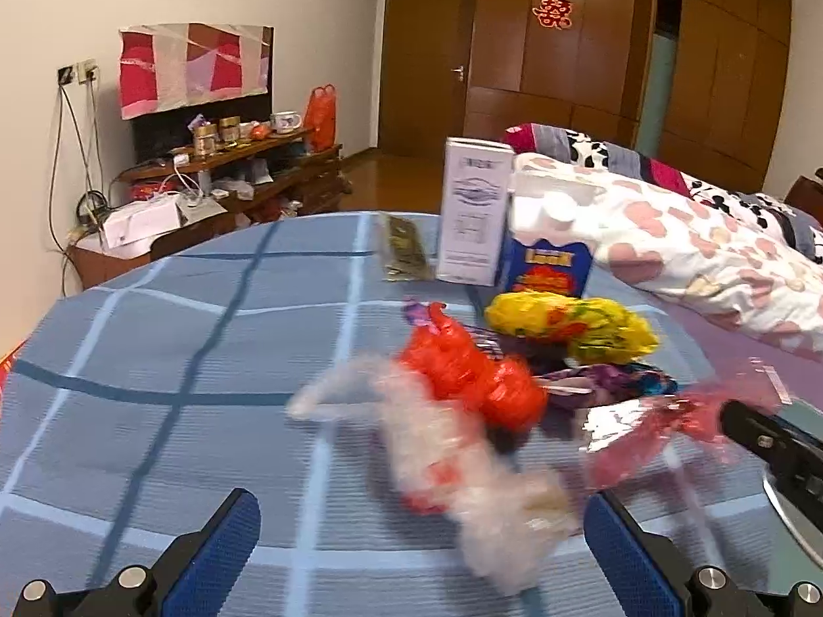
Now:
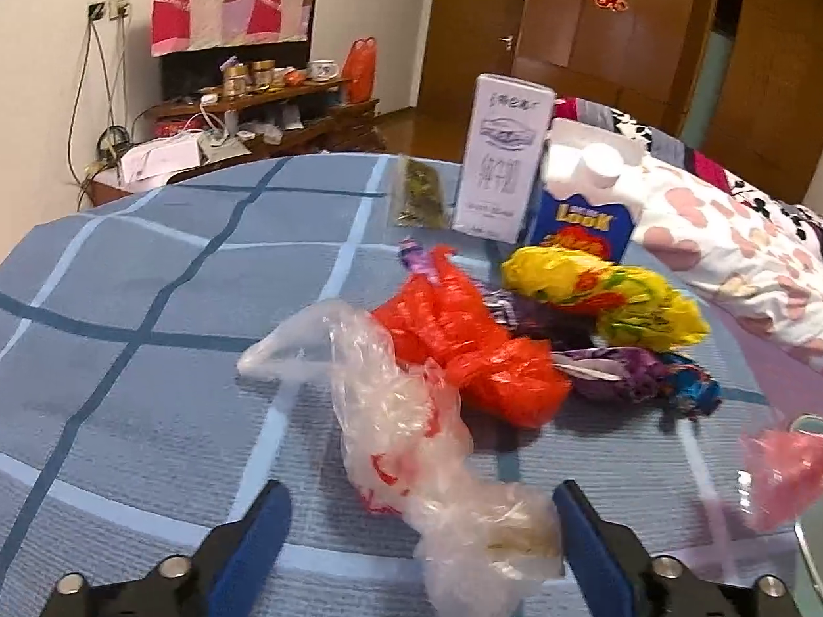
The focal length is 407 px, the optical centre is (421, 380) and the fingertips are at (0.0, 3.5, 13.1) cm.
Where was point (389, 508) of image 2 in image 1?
[440, 506]
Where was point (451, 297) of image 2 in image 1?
[450, 342]
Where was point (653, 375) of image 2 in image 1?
[618, 384]
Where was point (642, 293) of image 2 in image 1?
[602, 319]
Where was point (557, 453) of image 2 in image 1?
[549, 453]
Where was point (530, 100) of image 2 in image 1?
[493, 160]
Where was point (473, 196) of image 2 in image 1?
[451, 248]
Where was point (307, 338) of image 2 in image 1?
[348, 386]
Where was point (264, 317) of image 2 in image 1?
[293, 374]
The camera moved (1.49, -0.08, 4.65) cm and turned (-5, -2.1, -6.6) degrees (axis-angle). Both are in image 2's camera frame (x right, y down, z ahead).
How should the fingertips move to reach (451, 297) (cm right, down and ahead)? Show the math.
In image 1: (450, 342)
Lens distortion: small
Corrected for the turn = (450, 342) rotated by (5, 2.1, 6.6) degrees = (472, 310)
Parallax in x = 472 - 451 = 21 px
Pixels from centre = 472 - 421 = 51 px
Depth = (focal length * move right - pixels from centre * move ahead) / parallax = (407 * 1.49 - 51 * 4.65) / 21 = (606.43 - 237.15) / 21 = 369.28 / 21 = 17.6 cm
Right of the camera = (x - centre x) * depth / focal length = (451 - 421) * 17.6 / 407 = 1.3 cm
Down from the camera = (y - centre y) * depth / focal length = (297 - 380) * 17.6 / 407 = -3.6 cm
From the fingertips = (right, down, depth) - fingertips = (1.3, -3.6, 17.6) - (0.0, 3.5, 13.1) = (1.3, -7.1, 4.5) cm
If I closed now, would that point be between the fingertips? no
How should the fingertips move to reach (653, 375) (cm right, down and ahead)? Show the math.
In image 1: (618, 384)
Lens distortion: too large to triangulate
Estimated depth ~ 18.2 cm
Right of the camera ~ 11.7 cm
Down from the camera ~ -0.2 cm
From the fingertips = (right, down, depth) - fingertips = (11.7, -0.2, 18.2) - (0.0, 3.5, 13.1) = (11.7, -3.7, 5.1) cm
If I closed now, would that point be between the fingertips? no
